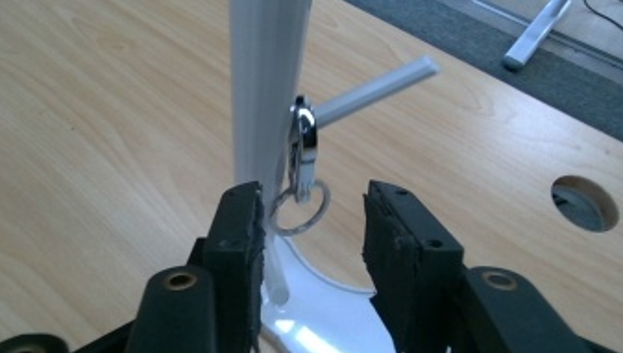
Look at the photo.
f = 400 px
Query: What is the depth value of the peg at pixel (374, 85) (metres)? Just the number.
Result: 0.131
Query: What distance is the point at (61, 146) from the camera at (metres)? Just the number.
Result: 0.281
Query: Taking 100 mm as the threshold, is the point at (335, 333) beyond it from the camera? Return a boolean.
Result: true
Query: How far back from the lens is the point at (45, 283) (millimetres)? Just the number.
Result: 227
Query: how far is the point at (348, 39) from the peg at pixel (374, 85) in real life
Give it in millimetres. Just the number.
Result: 282
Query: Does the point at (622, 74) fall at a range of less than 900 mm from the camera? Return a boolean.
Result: false
